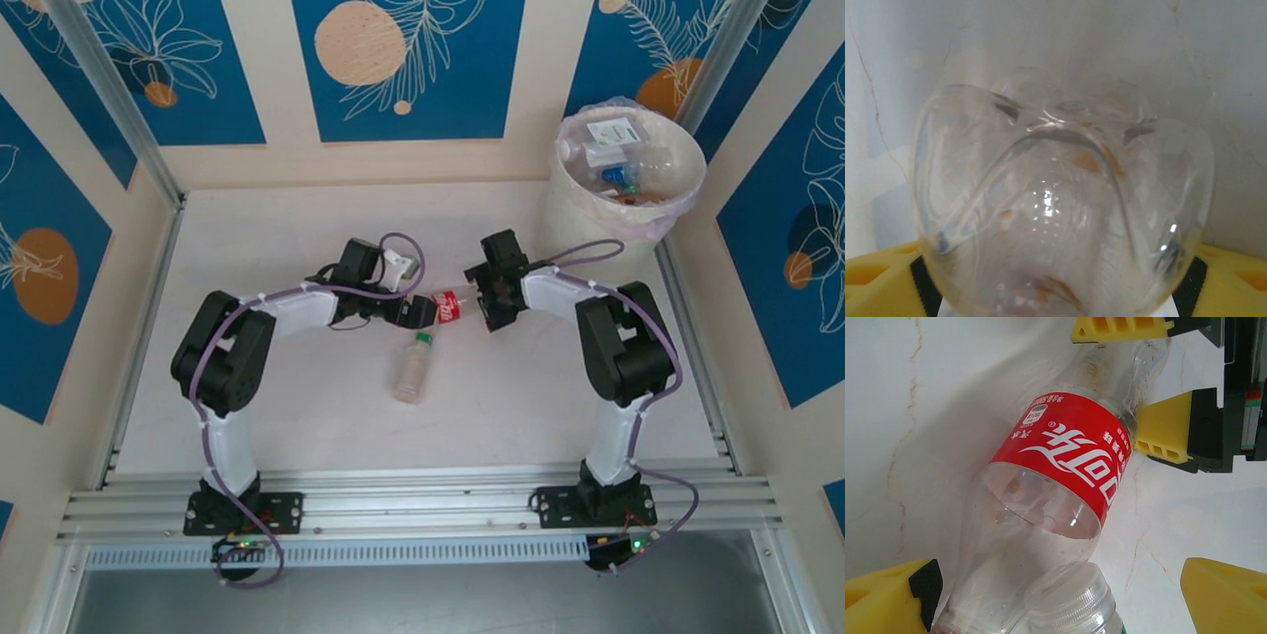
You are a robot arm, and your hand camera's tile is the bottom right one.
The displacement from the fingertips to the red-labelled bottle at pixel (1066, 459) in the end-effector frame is 0cm right, 3cm up and 3cm forward.
